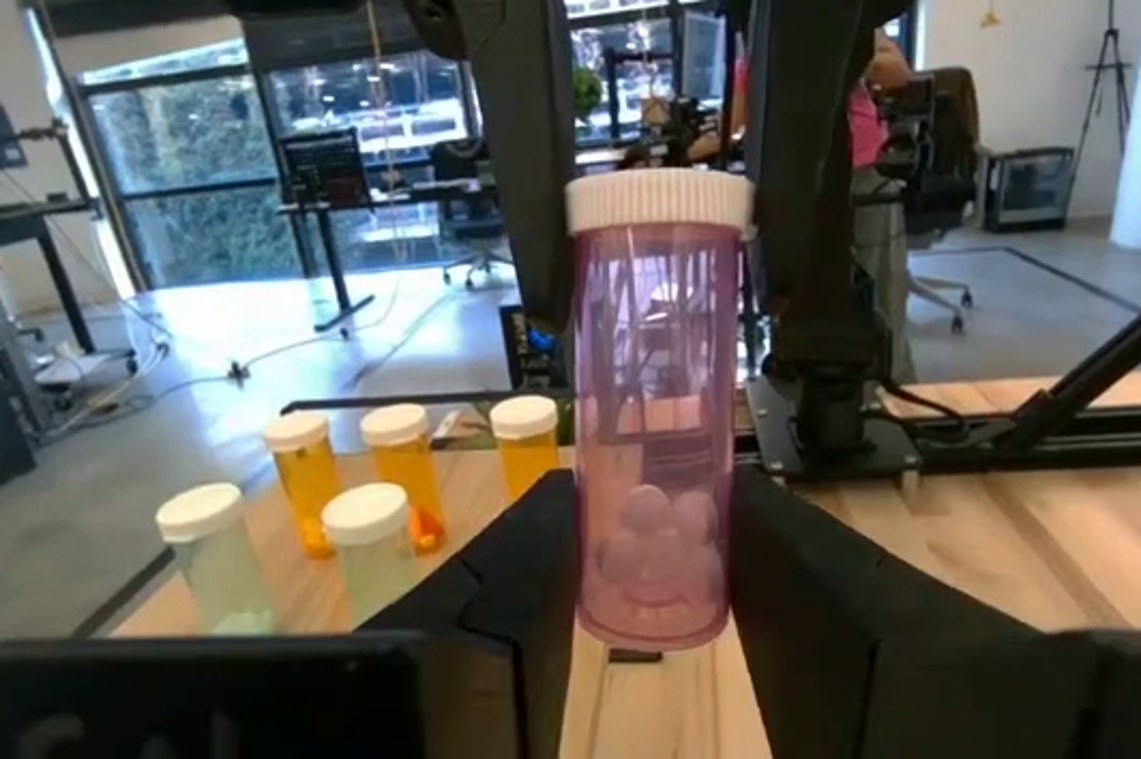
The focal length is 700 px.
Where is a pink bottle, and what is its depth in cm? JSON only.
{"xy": [653, 417], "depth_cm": 8.8}
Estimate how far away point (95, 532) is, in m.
2.326
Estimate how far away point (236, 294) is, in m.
4.849
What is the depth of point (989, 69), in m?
4.159
